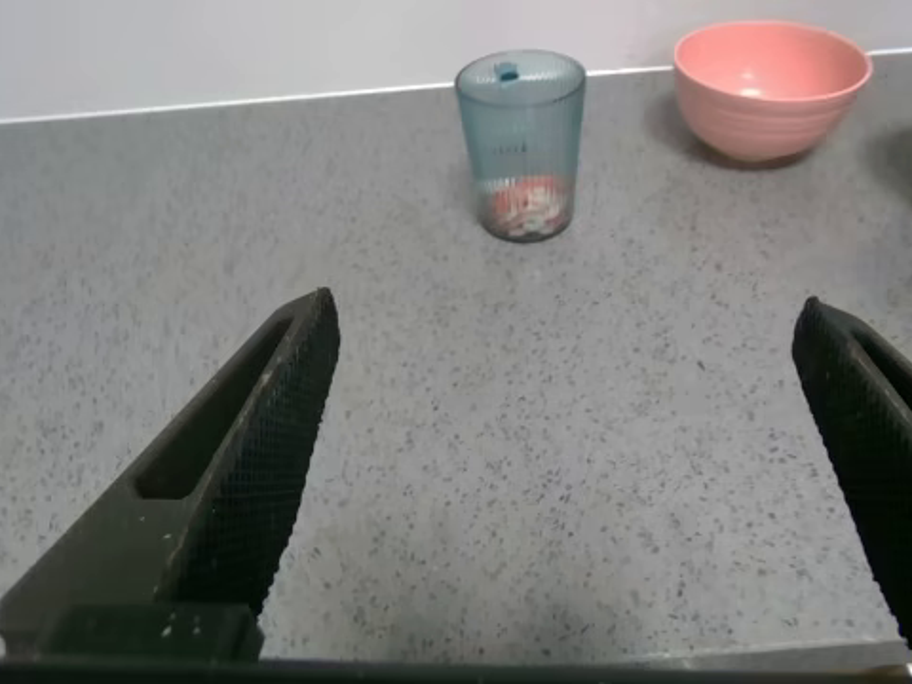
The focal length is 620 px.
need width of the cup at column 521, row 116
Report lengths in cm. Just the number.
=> 7.5
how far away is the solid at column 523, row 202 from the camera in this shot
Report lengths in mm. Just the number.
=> 423
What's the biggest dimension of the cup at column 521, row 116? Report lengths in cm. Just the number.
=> 13.2
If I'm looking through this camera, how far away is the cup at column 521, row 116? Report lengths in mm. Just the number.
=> 373
